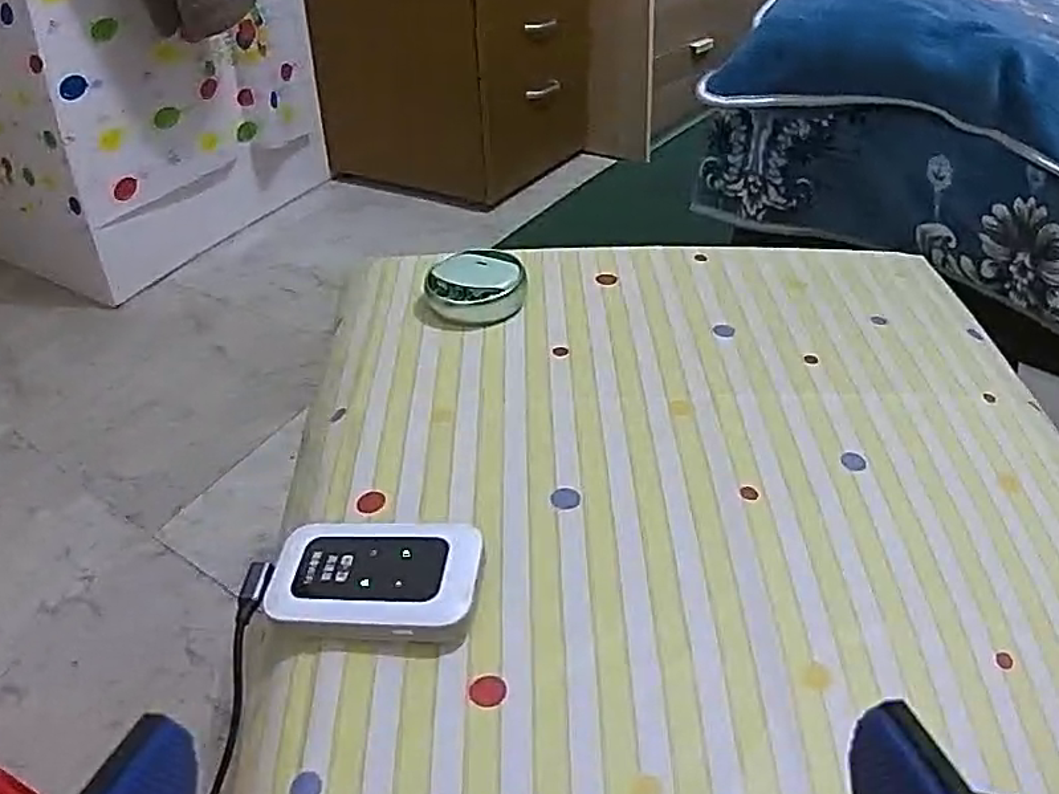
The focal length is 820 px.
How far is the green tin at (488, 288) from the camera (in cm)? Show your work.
Actual size: about 6.8 cm
Endpoints: (423, 288), (525, 288)
Apparent size = 525 - 423 = 102 px
Depth = focal length * actual size / apparent size = 820 * 6.8 / 102 = 54.7 cm
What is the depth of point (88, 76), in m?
1.141
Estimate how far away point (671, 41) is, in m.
1.643
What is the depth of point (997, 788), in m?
0.283
